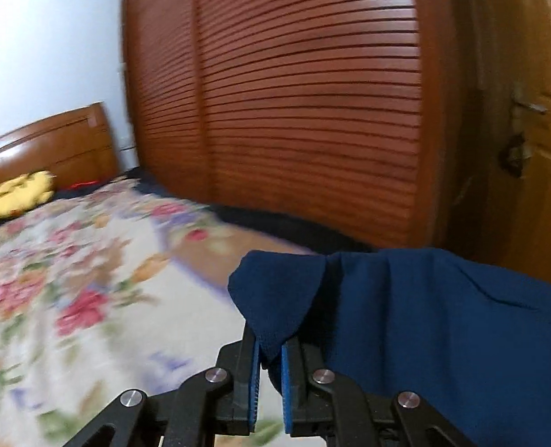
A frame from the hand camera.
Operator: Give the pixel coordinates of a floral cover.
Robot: 54,304
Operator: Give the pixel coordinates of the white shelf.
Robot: White shelf not found
